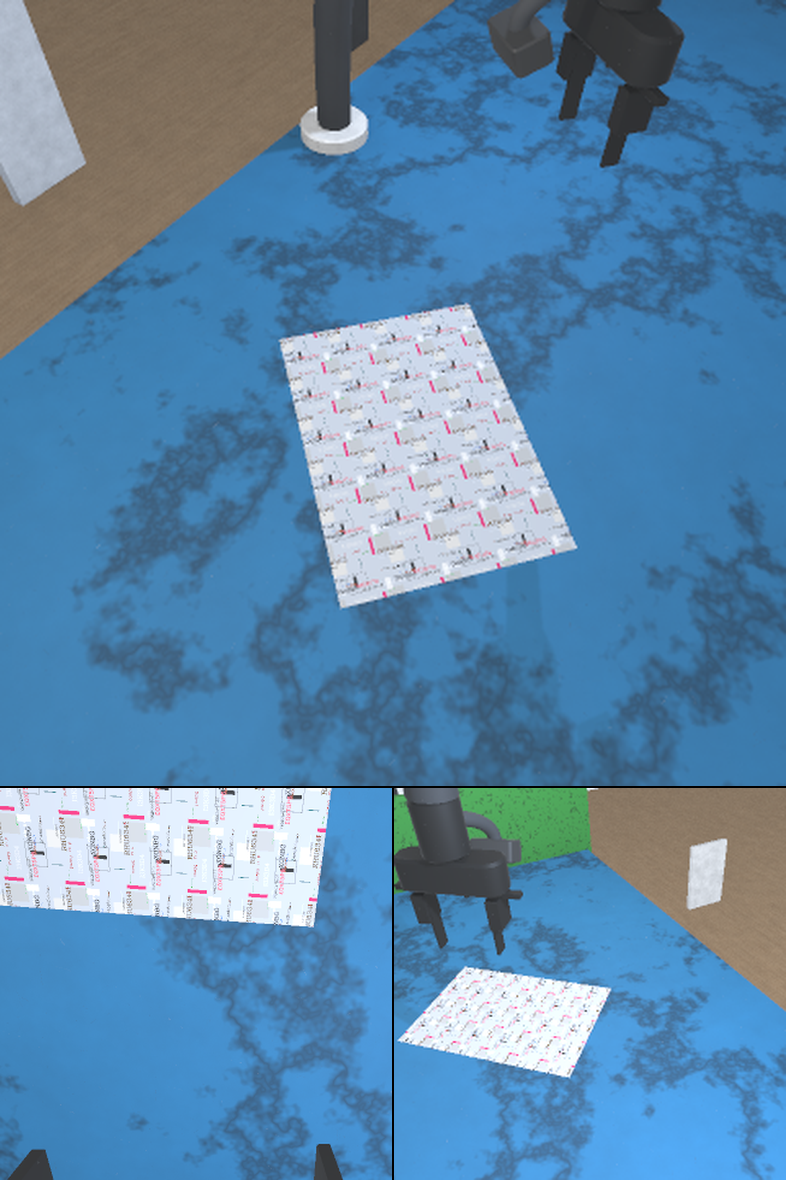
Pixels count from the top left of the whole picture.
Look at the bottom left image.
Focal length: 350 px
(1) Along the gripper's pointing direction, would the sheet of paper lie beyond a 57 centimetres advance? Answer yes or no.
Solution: no
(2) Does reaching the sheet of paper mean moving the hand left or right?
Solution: left
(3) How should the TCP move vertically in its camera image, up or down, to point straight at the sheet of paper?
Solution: up
